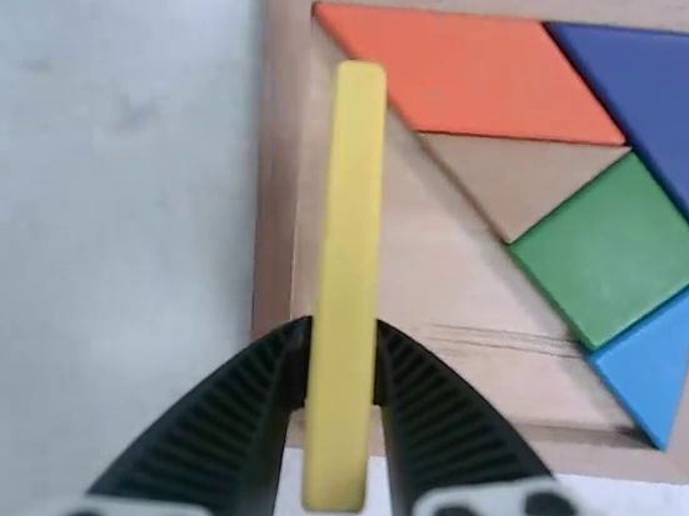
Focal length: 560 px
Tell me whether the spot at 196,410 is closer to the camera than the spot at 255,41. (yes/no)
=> yes
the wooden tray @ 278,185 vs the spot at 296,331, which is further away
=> the wooden tray @ 278,185
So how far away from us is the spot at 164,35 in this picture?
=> approximately 6 inches
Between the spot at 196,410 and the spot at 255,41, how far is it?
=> approximately 4 inches
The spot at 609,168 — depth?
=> approximately 5 inches
